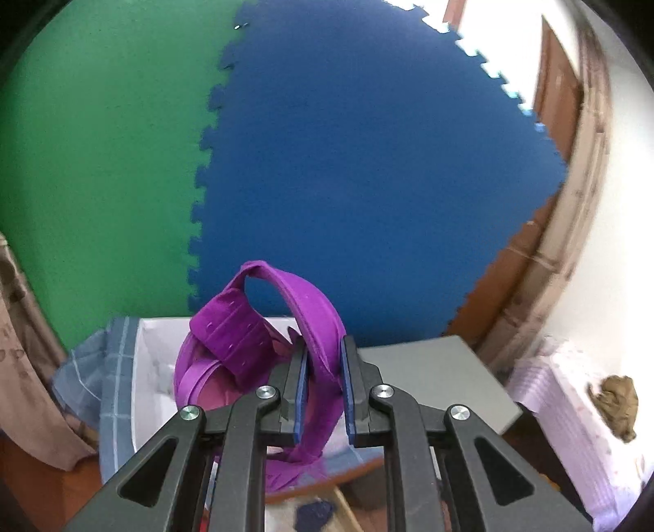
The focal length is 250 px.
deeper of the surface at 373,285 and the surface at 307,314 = the surface at 373,285
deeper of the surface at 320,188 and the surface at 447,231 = the surface at 447,231
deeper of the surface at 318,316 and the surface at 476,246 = the surface at 476,246
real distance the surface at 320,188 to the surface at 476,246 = 0.573 meters
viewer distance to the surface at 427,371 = 0.637 meters
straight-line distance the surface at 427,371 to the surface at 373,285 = 0.293 meters
